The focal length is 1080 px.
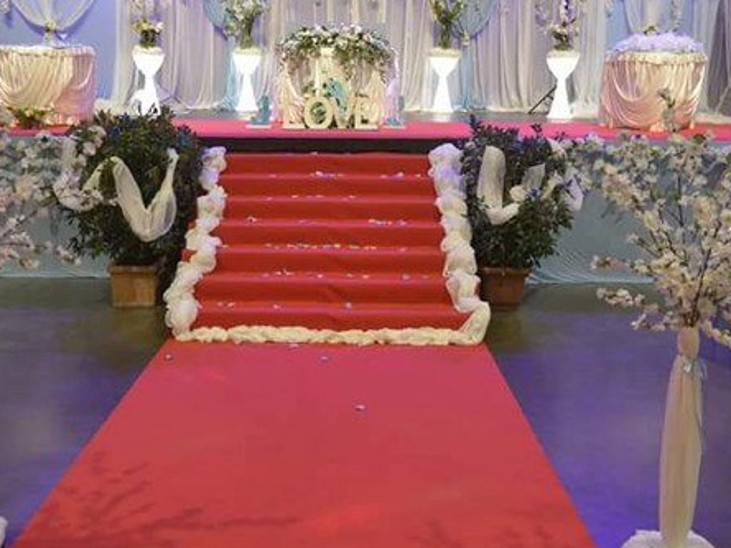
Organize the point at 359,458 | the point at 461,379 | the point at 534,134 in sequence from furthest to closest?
the point at 534,134 > the point at 461,379 > the point at 359,458

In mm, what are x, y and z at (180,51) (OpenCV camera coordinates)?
(-1977, -2372, 11418)

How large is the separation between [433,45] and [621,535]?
8377 millimetres

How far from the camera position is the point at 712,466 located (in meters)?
4.45

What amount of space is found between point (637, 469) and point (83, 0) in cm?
846

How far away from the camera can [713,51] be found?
1103 centimetres

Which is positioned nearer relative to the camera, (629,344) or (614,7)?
(629,344)

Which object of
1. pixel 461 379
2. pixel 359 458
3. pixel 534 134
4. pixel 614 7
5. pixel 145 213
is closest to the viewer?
pixel 359 458

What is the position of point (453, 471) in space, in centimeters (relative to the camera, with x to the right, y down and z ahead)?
(34, 77, 426)

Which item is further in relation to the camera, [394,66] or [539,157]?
[394,66]

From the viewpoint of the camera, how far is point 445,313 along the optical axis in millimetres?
6228

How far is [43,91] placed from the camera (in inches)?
348

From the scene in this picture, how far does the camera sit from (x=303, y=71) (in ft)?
28.2

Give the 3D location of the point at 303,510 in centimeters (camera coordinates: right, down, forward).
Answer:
(-22, 84, 386)

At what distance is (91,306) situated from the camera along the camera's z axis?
685cm

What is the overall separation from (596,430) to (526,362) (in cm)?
103

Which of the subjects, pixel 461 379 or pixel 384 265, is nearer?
pixel 461 379

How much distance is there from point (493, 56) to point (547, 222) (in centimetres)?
515

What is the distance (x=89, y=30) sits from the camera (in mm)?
11052

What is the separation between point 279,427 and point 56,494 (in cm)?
106

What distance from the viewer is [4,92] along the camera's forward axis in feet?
29.0

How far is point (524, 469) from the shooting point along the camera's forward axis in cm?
430

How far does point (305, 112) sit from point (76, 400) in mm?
4027
